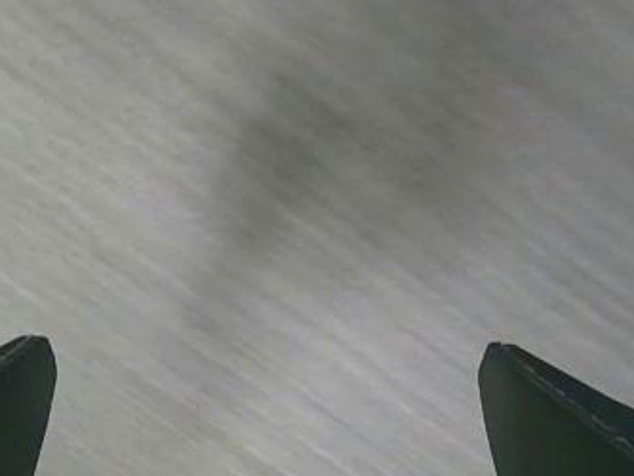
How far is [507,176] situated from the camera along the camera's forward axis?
0.769ft

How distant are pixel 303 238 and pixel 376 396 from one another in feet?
0.195

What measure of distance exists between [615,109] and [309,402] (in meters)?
0.134

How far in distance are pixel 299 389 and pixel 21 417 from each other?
0.135m

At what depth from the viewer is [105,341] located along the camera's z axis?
253 mm

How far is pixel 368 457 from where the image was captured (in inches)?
10.12

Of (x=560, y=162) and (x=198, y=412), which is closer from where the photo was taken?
(x=560, y=162)

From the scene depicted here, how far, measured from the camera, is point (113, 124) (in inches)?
9.34

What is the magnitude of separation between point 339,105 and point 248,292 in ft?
0.221

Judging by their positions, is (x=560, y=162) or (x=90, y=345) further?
(x=90, y=345)

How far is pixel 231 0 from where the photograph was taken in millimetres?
227

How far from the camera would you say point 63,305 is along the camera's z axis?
9.88 inches

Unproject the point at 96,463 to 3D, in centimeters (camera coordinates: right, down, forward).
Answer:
(-8.0, 8.2, 26.3)

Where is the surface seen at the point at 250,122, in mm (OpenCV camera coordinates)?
(-21, -36, 235)

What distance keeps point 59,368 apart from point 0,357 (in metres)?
0.138

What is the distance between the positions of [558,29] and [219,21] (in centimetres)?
10.1

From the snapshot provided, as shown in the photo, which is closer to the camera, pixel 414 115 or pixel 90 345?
pixel 414 115

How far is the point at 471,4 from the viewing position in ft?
0.737

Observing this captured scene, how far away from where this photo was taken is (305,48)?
0.229 metres

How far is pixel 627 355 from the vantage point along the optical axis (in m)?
0.244

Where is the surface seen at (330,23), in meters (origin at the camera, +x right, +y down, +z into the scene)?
(0.004, -0.064, 0.228)
